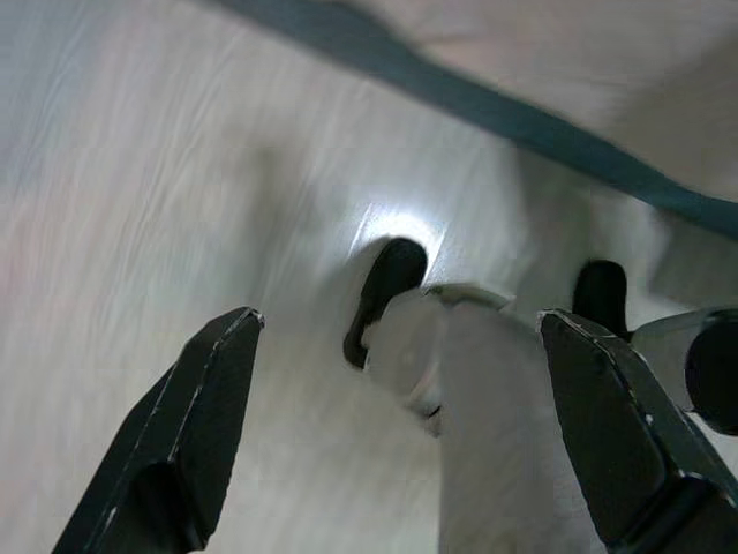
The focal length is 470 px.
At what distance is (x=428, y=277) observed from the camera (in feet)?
2.124

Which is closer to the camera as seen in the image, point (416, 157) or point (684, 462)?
point (684, 462)

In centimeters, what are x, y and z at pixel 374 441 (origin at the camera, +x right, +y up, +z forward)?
(0.4, -23.7, 66.9)

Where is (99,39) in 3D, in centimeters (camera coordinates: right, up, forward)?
(-34.9, 30.3, 59.8)

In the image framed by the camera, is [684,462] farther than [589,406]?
No

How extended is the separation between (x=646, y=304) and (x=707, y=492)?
688mm

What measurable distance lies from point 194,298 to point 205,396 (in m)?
0.589

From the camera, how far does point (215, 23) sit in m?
0.591

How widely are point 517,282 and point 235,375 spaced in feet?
1.994

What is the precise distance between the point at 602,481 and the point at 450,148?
0.577m

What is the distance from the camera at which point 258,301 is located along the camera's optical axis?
2.080 feet

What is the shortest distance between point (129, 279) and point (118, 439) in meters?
0.623

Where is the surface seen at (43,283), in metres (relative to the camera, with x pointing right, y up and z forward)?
(-0.440, -0.010, 0.625)

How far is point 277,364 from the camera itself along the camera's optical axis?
0.647 m

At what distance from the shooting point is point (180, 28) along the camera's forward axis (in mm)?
588

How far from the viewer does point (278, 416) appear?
25.73 inches

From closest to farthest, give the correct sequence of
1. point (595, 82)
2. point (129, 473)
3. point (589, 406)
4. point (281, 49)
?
1. point (129, 473)
2. point (589, 406)
3. point (595, 82)
4. point (281, 49)

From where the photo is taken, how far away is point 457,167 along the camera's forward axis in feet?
2.046

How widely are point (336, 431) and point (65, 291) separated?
1.359ft

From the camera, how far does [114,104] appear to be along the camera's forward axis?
0.604 metres

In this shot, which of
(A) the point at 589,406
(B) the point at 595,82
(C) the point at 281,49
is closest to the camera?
(A) the point at 589,406

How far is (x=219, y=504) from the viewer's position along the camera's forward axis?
8.2 cm

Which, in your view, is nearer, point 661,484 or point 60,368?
point 661,484
